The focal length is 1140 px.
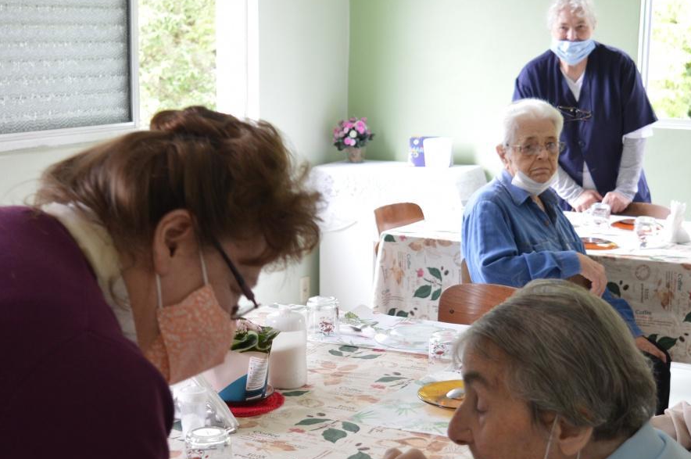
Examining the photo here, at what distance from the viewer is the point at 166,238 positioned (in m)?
1.17

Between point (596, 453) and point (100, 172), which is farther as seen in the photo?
point (596, 453)

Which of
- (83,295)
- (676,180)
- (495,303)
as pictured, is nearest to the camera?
(83,295)

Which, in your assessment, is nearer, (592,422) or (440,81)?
(592,422)

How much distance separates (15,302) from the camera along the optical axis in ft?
3.22

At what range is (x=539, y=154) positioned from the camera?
149 inches

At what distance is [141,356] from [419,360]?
1754 mm

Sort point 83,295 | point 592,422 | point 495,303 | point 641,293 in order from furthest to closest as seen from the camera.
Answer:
point 641,293
point 495,303
point 592,422
point 83,295

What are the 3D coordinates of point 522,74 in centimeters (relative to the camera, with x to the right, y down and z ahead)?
(81, -71, 538)

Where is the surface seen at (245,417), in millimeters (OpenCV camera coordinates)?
(-198, 375, 2252)

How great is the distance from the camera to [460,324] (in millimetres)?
3310

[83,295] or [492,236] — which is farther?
[492,236]

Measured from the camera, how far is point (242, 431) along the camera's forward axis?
2.18 m

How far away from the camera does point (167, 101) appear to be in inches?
243

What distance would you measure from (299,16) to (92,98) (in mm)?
1642

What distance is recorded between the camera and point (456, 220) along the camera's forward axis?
189 inches

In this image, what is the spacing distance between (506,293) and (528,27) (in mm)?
3338

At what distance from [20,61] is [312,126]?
2.25 meters

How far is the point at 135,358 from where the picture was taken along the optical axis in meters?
1.00

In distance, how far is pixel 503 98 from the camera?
646 cm

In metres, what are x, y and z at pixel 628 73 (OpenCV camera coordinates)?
(1.28, -0.70, 5.32)

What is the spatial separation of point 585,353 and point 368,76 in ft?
17.7

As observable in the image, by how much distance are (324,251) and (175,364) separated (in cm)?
508
